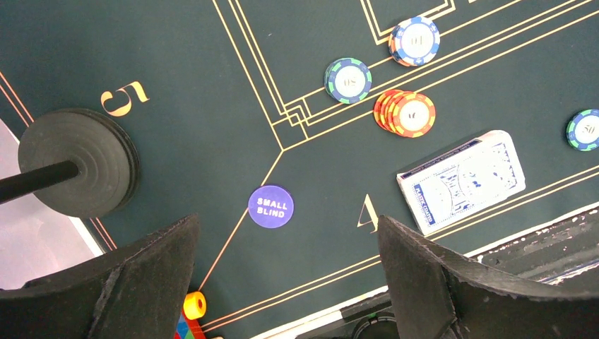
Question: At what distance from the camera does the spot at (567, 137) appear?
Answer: 305 mm

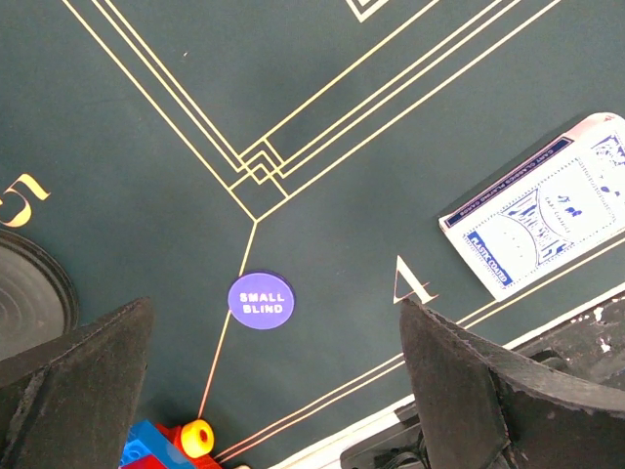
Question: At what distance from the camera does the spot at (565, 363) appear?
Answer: 322 mm

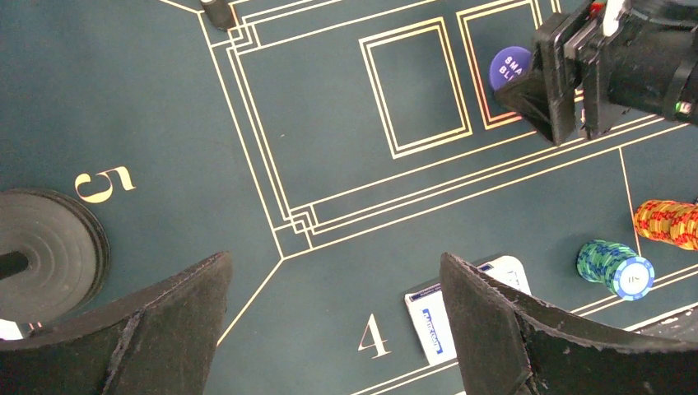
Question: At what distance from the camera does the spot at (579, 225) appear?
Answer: 352 mm

